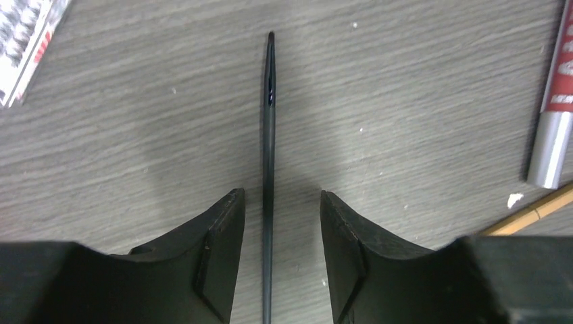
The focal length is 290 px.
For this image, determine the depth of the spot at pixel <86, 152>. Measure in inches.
around 5.7 inches
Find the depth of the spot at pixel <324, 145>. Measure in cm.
around 15.2 centimeters
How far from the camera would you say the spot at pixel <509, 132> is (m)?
around 0.159 meters
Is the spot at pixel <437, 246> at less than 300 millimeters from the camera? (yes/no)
yes
